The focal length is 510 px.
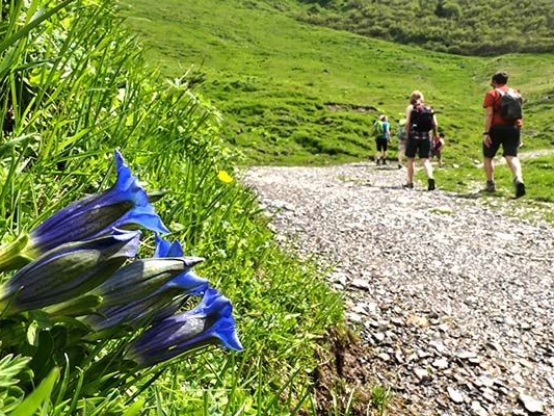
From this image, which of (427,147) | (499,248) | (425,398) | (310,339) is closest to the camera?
(310,339)

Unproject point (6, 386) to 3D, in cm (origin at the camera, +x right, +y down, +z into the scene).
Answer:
(-45, 30, 84)

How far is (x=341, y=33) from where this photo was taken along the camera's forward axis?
240 ft

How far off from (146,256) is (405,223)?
732cm

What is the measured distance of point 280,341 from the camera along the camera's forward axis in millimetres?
2931

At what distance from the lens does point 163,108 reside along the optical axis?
9.50 feet

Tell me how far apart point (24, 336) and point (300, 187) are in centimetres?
1133

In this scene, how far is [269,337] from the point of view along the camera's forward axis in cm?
283

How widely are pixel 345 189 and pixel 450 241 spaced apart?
4844mm

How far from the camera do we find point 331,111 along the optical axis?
30.4m

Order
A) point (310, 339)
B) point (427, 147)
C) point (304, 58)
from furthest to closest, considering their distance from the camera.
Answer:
1. point (304, 58)
2. point (427, 147)
3. point (310, 339)

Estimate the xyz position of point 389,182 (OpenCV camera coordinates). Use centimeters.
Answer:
(341, -78, 1552)

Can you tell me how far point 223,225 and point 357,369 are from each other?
6.00ft

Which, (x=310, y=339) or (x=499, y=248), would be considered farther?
(x=499, y=248)

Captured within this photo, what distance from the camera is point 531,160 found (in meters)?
18.0

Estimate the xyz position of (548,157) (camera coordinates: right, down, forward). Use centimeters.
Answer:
(939, -175, 1779)

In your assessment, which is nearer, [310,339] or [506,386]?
[310,339]

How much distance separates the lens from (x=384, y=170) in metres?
20.0

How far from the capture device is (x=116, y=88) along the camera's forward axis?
2546 mm

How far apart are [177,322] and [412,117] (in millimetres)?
12197

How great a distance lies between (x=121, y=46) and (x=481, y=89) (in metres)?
53.3

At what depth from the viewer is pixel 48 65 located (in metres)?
2.25

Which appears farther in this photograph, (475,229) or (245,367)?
(475,229)
